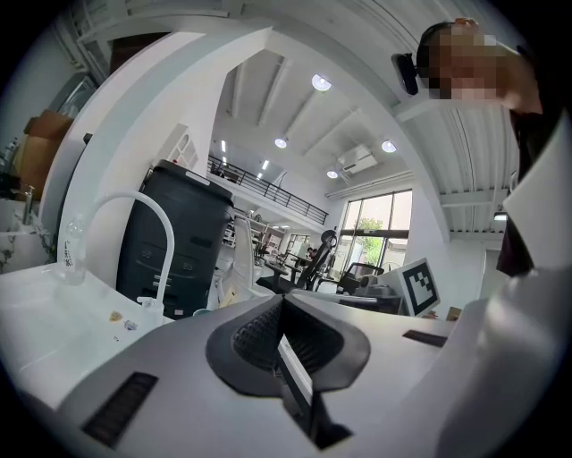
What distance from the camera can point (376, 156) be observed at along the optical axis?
421.5 centimetres

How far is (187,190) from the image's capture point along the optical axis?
59.8cm

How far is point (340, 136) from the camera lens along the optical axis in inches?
166.68

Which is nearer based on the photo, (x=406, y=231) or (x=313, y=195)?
(x=406, y=231)

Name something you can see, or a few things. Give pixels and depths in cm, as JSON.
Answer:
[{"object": "black cabinet", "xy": [178, 233], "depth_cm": 58.9}]

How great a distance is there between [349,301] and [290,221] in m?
6.364

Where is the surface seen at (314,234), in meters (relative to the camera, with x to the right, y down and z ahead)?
(1.490, 0.286, 6.813)

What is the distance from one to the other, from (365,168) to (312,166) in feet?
8.194

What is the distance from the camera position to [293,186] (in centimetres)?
629.4

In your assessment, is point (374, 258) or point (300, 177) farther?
point (300, 177)

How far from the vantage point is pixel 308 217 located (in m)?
6.590

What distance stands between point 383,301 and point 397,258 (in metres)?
5.150

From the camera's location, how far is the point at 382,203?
15.585ft

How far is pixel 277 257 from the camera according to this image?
5877mm

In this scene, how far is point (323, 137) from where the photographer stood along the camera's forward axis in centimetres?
449.4

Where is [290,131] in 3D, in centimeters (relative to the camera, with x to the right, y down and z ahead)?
(19.7, -387.8, 469.0)

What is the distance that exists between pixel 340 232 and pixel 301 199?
244.3 centimetres

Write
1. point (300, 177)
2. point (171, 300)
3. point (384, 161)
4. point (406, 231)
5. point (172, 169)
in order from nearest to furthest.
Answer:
point (172, 169) < point (171, 300) < point (406, 231) < point (384, 161) < point (300, 177)
